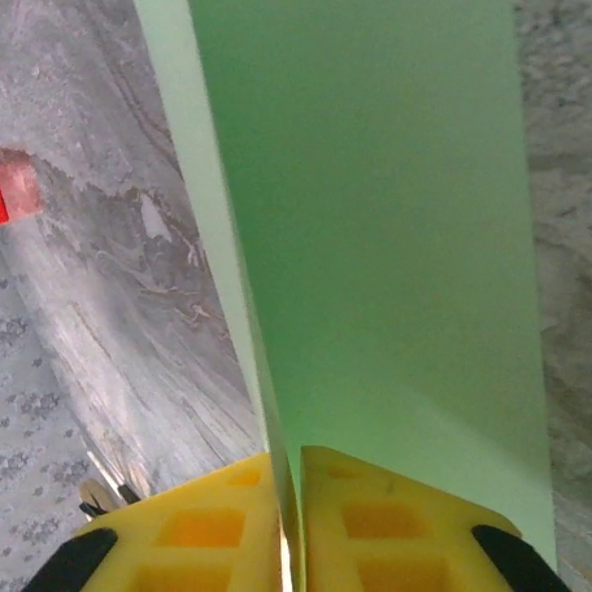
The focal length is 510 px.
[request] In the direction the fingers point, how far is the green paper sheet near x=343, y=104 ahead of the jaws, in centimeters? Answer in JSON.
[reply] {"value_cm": 2.1}
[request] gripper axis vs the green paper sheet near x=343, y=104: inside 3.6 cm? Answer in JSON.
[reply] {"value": false}
